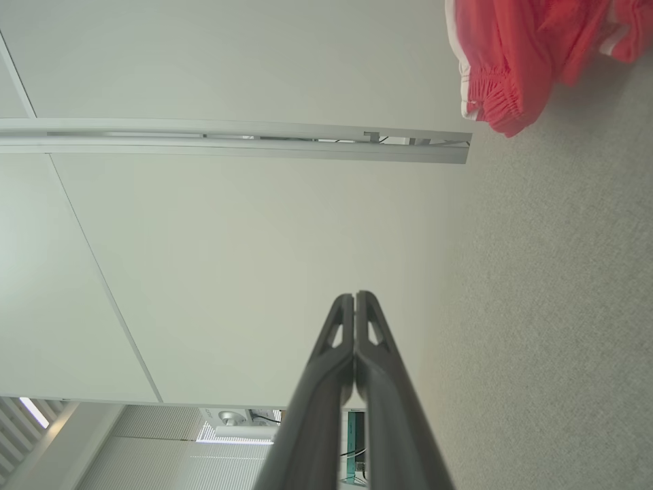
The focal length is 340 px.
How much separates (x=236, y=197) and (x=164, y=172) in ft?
0.477

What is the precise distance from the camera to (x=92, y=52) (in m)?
0.615

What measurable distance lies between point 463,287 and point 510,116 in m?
0.245

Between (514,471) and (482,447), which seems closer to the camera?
(514,471)

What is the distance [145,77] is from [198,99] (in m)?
0.096

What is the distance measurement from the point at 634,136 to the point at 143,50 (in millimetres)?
702

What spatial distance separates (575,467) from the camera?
0.626ft

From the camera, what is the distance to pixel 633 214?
0.547 feet

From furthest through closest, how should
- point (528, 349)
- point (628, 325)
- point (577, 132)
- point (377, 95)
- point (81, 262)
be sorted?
point (81, 262) > point (377, 95) > point (528, 349) > point (577, 132) > point (628, 325)

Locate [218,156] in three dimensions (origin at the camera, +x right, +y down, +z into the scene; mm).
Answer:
(-210, -172, 685)

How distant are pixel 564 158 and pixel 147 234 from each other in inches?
31.05

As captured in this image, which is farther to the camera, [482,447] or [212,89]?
[212,89]

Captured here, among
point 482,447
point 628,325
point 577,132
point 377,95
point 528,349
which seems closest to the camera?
point 628,325

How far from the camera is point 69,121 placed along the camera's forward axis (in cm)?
67.1

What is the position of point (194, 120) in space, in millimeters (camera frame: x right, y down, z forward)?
(-243, -230, 657)

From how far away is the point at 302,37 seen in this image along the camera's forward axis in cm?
58.5

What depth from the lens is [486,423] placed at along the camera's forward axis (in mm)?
313

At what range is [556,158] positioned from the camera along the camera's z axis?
0.770 feet

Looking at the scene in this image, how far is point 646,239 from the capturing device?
0.158 meters

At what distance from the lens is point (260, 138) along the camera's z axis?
2.199ft

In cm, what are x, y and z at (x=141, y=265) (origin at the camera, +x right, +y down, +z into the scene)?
(-43.4, 5.0, 81.4)

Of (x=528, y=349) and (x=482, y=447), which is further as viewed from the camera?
(x=482, y=447)

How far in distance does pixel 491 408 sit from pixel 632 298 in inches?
7.60
